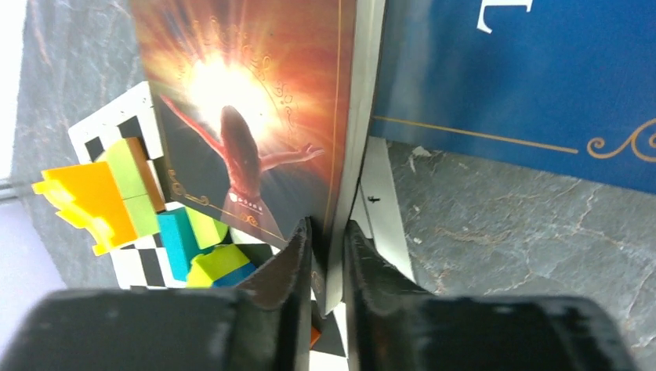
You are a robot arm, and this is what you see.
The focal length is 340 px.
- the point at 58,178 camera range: 23.1 centimeters
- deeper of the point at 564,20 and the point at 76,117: The point at 76,117
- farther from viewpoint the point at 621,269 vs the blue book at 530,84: The point at 621,269
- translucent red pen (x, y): No translucent red pen in this image
